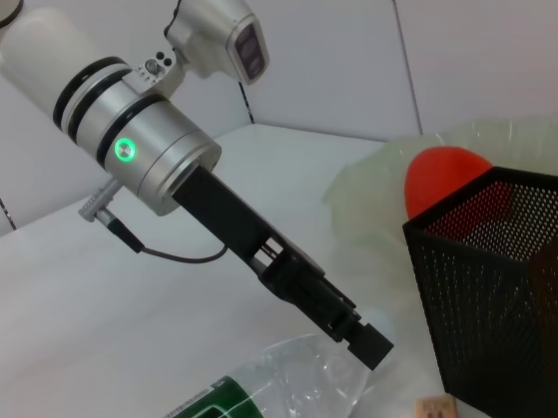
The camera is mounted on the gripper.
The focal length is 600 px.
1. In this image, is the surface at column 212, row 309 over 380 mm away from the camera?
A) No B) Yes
B
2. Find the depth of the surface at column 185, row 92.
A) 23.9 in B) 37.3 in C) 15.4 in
B
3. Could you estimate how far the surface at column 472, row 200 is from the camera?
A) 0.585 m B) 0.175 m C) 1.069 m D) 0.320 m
D
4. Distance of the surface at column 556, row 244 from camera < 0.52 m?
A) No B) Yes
B
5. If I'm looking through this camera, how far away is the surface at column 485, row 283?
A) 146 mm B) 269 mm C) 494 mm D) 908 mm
B
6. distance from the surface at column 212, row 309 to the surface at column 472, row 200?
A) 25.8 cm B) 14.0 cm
A
